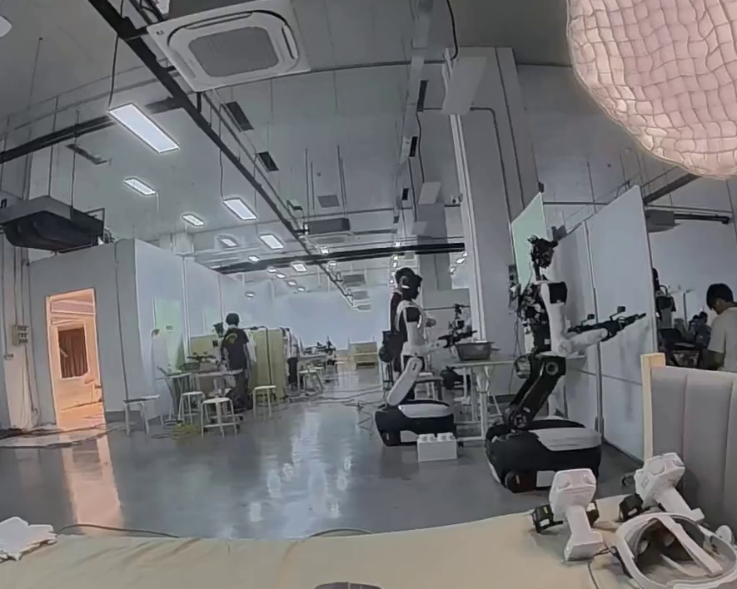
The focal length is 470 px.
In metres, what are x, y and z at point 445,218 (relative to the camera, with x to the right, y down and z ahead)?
(1.317, -1.339, 8.123)

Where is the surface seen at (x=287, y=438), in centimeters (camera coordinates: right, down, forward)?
(-90.0, 158.6, 500.6)

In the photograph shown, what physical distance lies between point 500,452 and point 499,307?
375.8 cm

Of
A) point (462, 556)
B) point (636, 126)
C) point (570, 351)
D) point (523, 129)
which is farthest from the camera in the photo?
point (523, 129)

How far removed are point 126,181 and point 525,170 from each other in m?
6.603

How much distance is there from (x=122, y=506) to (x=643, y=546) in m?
3.261

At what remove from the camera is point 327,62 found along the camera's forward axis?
662.7cm

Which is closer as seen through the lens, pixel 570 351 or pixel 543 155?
pixel 570 351

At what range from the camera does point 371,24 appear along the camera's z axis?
5.823 m

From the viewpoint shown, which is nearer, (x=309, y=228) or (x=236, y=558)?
(x=236, y=558)

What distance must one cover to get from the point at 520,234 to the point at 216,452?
3810 millimetres

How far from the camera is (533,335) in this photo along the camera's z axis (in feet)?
9.497

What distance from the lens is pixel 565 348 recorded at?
8.617ft

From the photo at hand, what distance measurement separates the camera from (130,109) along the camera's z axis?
401.5cm

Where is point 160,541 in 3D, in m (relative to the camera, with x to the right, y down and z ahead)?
(-0.564, 0.643, 1.062)

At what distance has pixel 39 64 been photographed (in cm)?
500.3

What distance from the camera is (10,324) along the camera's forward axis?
20.835ft

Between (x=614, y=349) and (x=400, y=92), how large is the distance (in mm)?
5757

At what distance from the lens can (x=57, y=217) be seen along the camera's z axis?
606.0 centimetres

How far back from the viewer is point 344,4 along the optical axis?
211.39 inches

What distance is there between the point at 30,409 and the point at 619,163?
437.63 inches

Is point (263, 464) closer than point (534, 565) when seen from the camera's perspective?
No

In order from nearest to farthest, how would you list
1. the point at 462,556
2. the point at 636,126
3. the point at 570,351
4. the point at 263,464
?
the point at 462,556, the point at 636,126, the point at 570,351, the point at 263,464
